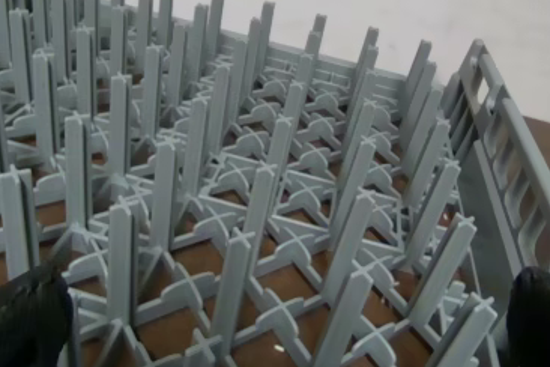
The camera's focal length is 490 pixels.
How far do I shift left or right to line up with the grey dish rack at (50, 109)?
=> 15.7 cm left
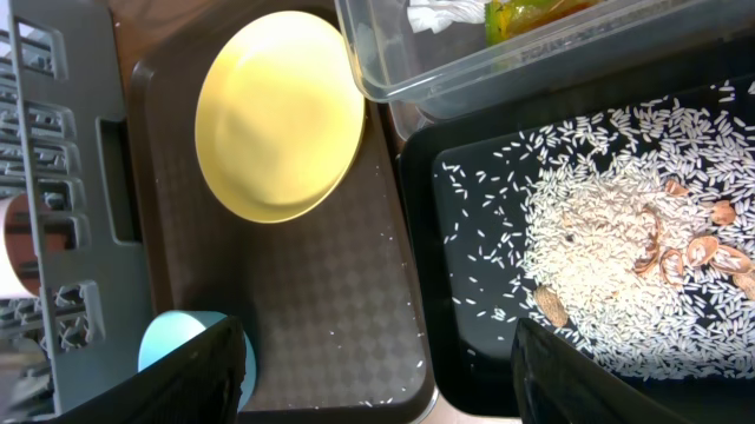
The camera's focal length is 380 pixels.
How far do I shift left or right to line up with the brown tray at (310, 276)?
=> 5.7 cm left
